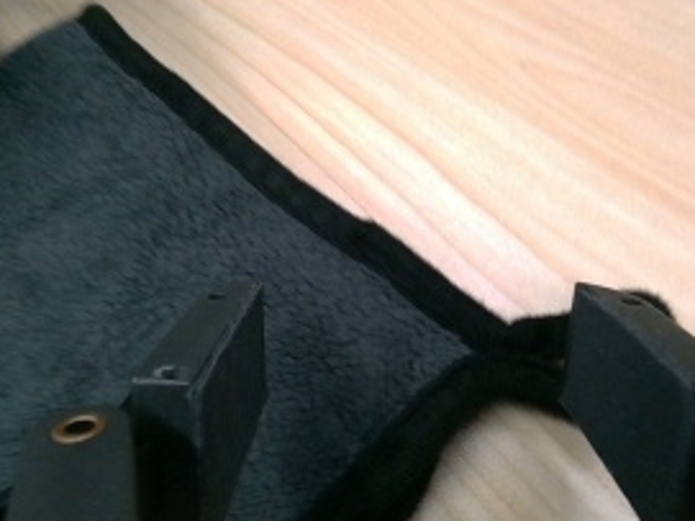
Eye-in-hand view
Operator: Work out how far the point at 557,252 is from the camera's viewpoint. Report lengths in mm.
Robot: 140 mm.
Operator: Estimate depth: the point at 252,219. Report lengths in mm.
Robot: 146 mm.
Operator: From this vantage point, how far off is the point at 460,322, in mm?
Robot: 111 mm.
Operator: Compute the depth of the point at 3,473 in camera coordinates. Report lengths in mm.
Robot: 111 mm.
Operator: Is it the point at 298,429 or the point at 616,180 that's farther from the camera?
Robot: The point at 616,180.
